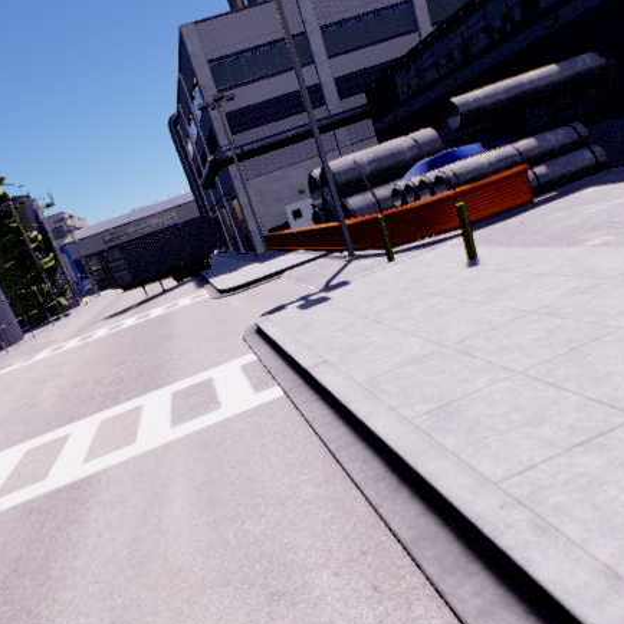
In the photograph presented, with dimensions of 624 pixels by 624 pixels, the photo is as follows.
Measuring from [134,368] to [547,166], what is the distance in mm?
15002

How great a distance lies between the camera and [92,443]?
285 inches

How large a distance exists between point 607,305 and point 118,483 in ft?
20.8

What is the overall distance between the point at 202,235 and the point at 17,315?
18.0m

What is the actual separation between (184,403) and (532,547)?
6.18 m

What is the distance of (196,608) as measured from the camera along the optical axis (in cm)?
325

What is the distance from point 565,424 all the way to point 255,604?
2742 mm

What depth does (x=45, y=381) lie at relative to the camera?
13.8 meters

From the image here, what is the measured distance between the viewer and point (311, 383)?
6705 mm

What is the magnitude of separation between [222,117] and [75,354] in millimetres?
18899

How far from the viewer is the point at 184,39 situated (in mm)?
29998

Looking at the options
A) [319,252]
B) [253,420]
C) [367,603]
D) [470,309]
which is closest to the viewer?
[367,603]

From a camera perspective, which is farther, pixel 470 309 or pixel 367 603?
pixel 470 309

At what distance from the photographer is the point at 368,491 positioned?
3933 mm

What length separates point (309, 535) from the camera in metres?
3.70

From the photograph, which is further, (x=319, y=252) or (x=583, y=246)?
(x=319, y=252)

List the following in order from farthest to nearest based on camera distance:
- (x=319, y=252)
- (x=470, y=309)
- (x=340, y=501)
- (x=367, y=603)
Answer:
(x=319, y=252) > (x=470, y=309) > (x=340, y=501) > (x=367, y=603)

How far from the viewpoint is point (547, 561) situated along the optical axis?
8.42 feet

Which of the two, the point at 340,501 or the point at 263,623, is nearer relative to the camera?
the point at 263,623

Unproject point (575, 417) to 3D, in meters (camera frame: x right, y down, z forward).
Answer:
(2.08, 0.85, 3.80)

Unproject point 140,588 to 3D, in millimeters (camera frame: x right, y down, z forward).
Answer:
(-1450, 2335, 3618)

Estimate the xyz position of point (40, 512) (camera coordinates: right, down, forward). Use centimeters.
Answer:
(-346, 256, 543)

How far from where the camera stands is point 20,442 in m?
8.52
